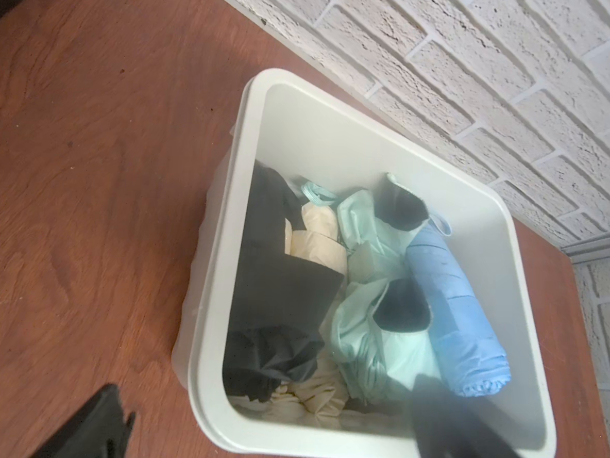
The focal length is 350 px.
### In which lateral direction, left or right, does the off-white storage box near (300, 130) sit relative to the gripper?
right

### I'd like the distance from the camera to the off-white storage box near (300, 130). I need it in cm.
28.3 centimeters

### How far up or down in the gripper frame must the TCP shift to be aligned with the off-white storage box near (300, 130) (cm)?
0.4 centimeters up

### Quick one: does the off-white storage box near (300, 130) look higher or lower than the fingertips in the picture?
higher

